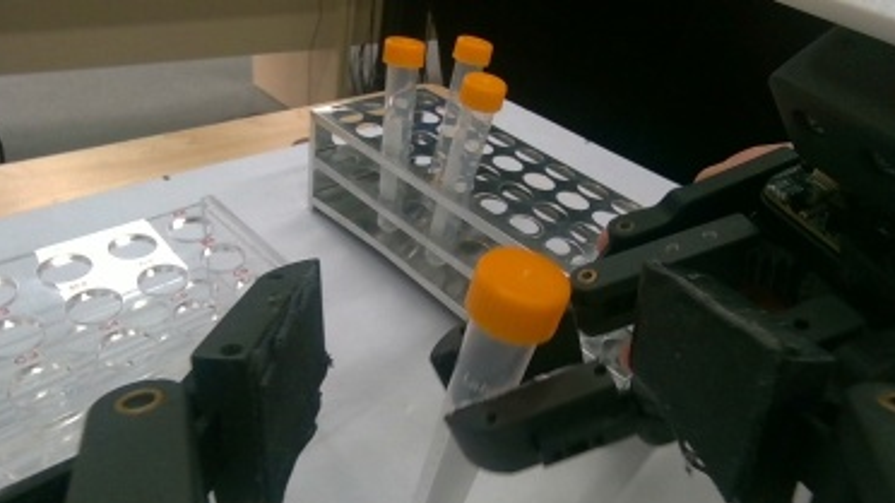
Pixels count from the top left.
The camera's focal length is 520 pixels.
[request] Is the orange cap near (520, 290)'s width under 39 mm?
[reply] Yes.
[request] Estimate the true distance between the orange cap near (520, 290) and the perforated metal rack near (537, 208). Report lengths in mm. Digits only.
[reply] 181
